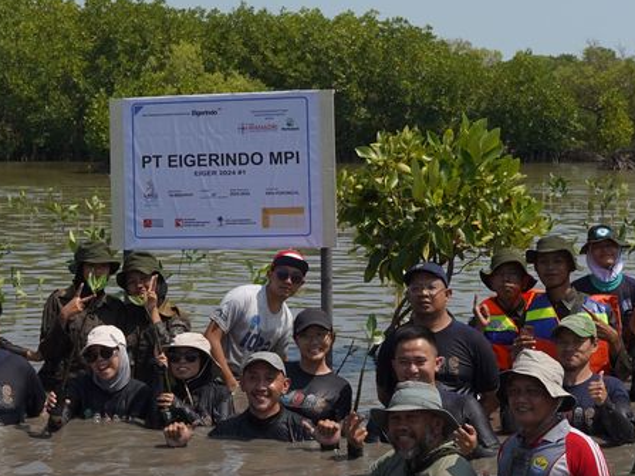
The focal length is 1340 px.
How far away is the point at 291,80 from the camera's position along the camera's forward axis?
244ft

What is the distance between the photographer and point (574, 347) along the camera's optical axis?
318 inches

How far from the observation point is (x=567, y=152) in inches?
2950

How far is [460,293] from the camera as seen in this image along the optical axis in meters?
16.9

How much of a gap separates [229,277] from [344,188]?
6.33 m

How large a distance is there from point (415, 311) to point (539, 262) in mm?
1223

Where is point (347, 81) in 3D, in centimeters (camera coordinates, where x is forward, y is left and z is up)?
(7401, -165, 867)

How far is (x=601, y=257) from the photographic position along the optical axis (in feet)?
32.2

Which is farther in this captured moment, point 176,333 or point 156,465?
point 176,333

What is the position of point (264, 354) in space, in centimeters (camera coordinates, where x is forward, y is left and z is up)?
(846, 33, -73)

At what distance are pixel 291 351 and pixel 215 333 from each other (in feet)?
2.00

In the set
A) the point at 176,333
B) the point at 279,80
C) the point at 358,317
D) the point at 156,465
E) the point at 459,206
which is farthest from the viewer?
the point at 279,80

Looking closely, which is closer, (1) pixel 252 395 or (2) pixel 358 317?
(1) pixel 252 395

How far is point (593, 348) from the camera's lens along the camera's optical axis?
27.6 ft

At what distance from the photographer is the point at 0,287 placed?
1469 cm

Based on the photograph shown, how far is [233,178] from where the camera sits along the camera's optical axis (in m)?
10.3

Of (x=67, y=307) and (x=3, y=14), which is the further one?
(x=3, y=14)

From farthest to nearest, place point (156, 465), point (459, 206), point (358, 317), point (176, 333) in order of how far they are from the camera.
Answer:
point (358, 317)
point (459, 206)
point (176, 333)
point (156, 465)

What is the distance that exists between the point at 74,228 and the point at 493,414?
59.2 feet

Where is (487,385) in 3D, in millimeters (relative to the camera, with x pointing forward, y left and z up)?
(8606, -1081, -936)

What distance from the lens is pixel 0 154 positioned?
7436cm

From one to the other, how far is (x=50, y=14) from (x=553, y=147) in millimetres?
29981

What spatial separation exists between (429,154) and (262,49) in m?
65.4
